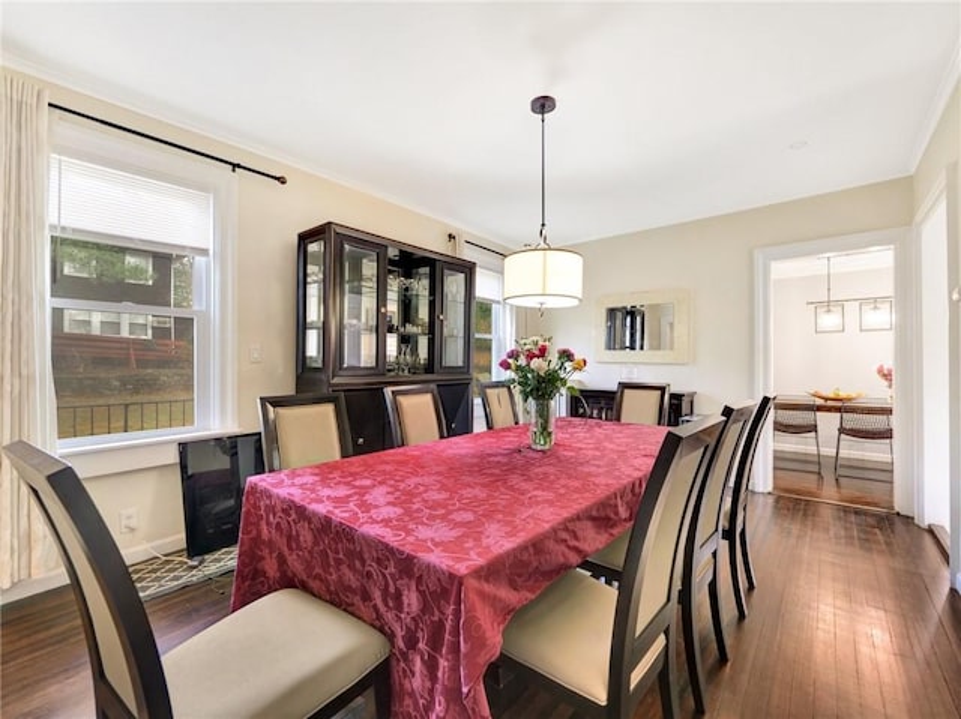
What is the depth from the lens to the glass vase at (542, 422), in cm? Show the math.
Opposite edges: (541, 400), (542, 451)
Actual span parallel to the image plane ≈ 24.7 cm
Apparent span = √((542 − 541)² + (451 − 400)²) = 51 px
Focal length ≈ 440 px
Distance = focal length × actual span / apparent span = 440 × 24.7 / 51 = 213.1 cm
